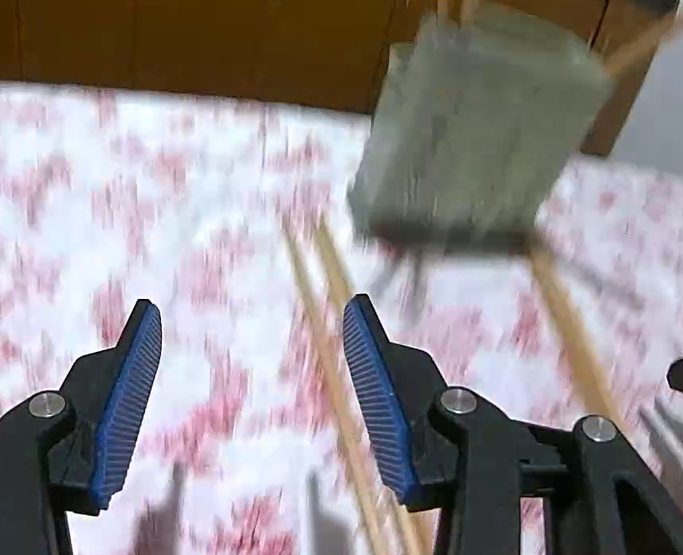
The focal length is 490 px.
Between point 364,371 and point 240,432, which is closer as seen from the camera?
point 364,371

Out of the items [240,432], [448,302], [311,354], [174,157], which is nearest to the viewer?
[240,432]

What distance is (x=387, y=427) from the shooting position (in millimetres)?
87

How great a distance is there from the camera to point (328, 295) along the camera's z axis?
27.4cm

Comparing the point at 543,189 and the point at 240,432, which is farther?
the point at 543,189

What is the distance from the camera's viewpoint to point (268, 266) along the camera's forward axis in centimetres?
27.8

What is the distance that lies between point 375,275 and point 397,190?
0.052 m

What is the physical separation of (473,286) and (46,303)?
252 mm

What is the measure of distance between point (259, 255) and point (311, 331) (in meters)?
0.058

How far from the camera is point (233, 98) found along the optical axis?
56.78 inches

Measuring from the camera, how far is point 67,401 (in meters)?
0.074

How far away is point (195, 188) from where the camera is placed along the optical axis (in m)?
0.304

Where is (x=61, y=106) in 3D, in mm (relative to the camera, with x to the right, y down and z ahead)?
(-221, -131, 325)

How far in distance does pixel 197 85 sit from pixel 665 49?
183.6 cm

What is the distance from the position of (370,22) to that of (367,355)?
1451 mm

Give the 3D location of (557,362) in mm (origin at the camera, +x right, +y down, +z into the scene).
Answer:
(135, 57, 283)

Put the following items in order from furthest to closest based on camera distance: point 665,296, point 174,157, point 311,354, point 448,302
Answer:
point 665,296 > point 174,157 > point 448,302 > point 311,354

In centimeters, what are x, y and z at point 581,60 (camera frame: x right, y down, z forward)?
(16.5, -13.1, 27.3)

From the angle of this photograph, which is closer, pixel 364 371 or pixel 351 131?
pixel 364 371

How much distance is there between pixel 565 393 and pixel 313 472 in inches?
6.26

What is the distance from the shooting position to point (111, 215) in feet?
0.877

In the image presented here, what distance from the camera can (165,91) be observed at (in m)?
1.375

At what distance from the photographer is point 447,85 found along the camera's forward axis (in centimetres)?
23.4
